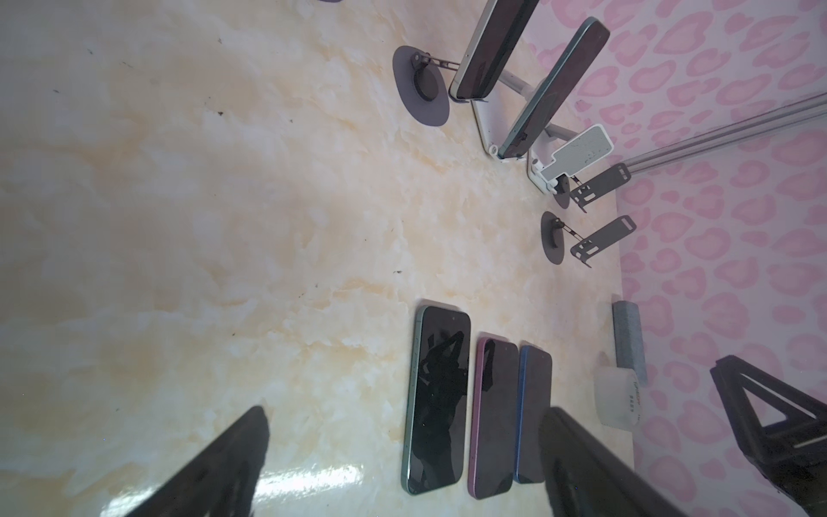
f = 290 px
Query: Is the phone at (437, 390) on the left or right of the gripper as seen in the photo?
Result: Right.
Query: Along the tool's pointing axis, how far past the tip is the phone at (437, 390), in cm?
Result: 12.3 centimetres.
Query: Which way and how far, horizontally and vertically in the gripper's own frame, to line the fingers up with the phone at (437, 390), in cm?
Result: 3.1 centimetres right; 13.4 centimetres down.
